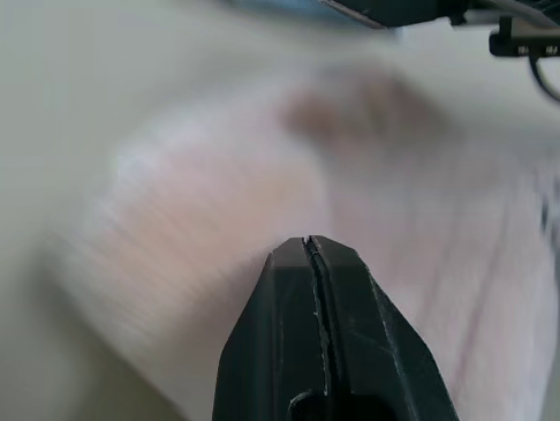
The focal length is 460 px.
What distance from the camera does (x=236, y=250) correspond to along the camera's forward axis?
0.096m

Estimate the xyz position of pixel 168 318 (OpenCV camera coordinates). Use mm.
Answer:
(-22, 21, 87)

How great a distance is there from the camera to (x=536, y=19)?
0.125 meters

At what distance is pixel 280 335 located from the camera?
63mm

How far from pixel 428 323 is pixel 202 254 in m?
0.051

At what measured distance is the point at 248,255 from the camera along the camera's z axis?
0.315ft

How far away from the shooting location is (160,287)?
88mm

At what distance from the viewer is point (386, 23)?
6.00 inches

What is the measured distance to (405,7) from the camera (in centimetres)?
15.4

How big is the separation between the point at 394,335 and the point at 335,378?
12 millimetres

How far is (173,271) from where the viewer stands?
0.293 feet

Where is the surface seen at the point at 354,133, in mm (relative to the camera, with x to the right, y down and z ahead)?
(29, -31, 182)

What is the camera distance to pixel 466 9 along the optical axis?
0.544 ft

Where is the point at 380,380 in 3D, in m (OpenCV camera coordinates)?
(0.013, 0.022, 0.059)

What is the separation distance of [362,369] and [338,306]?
0.035ft
